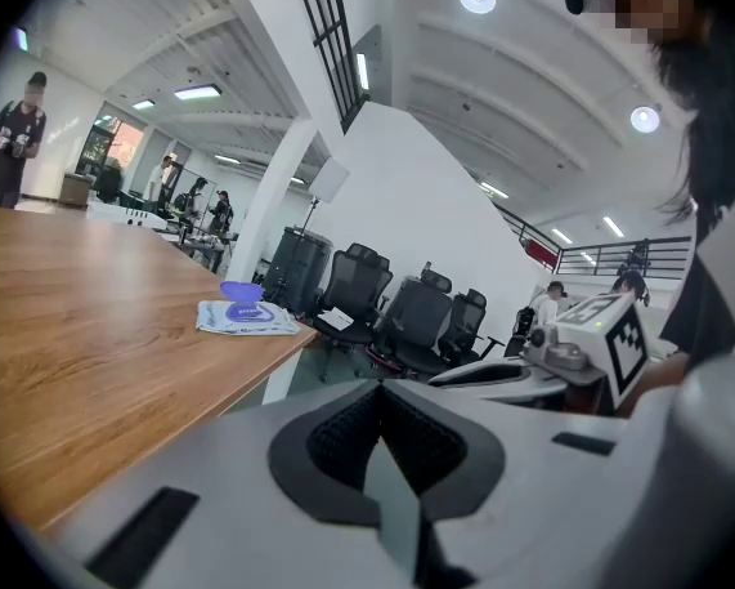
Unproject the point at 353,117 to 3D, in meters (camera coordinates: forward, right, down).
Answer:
(2.674, -0.288, -3.105)

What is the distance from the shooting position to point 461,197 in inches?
103.90

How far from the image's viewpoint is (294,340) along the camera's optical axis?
457mm

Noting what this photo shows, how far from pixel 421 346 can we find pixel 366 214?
1973 millimetres

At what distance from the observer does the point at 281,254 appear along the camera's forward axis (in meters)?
2.164

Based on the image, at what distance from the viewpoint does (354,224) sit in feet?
8.996

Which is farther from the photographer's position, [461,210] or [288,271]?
[461,210]

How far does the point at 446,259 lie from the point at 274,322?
2769 mm

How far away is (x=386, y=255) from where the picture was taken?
2.770m

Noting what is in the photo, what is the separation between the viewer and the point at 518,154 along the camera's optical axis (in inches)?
152.52

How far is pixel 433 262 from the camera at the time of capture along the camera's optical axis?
2763 mm

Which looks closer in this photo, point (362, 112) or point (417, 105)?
point (362, 112)

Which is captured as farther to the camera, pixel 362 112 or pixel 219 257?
pixel 362 112

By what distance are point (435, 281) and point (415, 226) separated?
1.152m

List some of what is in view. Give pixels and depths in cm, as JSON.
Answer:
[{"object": "pack", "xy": [246, 318], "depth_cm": 39.4}]

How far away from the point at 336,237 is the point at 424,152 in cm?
197.8

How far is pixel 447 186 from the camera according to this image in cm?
262.8

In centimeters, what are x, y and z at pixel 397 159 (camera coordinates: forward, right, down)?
(261.6, 44.8, -211.4)
